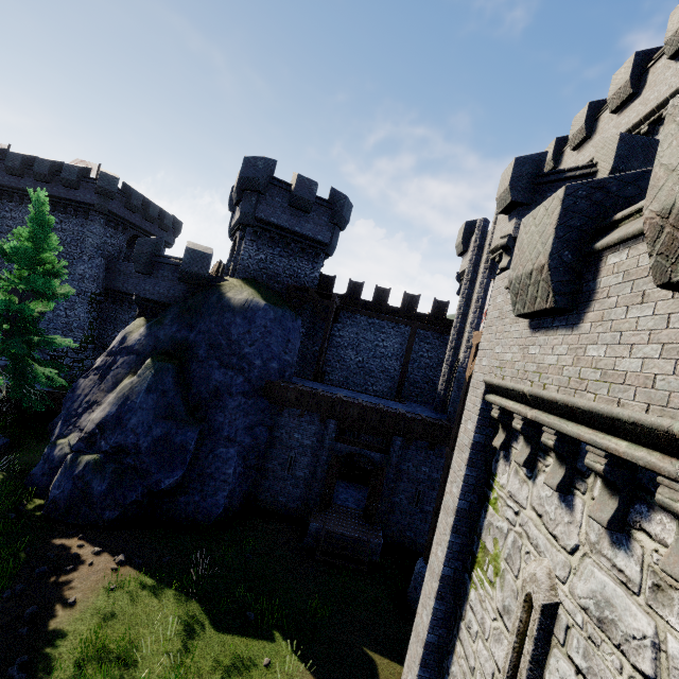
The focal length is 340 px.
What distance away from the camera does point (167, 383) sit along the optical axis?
14461 mm

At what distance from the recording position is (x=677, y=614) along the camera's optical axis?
121 inches

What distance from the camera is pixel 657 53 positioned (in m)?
14.0

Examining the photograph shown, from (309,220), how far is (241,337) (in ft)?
28.8

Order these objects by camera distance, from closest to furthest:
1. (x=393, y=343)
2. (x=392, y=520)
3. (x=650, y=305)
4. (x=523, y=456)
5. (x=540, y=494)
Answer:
(x=650, y=305)
(x=540, y=494)
(x=523, y=456)
(x=392, y=520)
(x=393, y=343)

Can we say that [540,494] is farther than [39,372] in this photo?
No

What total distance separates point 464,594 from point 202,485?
1063 cm

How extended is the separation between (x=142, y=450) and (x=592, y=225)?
15.2m

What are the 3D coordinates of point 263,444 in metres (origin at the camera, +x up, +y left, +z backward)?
(-4.77, 3.47, -15.51)

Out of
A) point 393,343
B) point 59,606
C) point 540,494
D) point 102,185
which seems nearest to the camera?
point 540,494

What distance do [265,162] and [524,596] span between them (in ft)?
66.9

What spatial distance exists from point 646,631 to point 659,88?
18850 mm

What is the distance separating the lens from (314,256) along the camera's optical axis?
21.4 metres

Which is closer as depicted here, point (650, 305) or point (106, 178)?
point (650, 305)

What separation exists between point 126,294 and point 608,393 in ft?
111

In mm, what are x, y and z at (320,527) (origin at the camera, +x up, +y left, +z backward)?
(-7722, 761, -13922)

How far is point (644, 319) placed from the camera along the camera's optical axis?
3.59m

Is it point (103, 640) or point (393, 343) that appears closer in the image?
point (103, 640)

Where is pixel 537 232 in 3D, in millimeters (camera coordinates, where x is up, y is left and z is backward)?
(1714, -3180, -5457)

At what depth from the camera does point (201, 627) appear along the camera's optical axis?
29.9ft

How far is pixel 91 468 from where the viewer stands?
12.5m

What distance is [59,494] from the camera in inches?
489

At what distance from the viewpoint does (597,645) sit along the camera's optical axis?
12.5ft
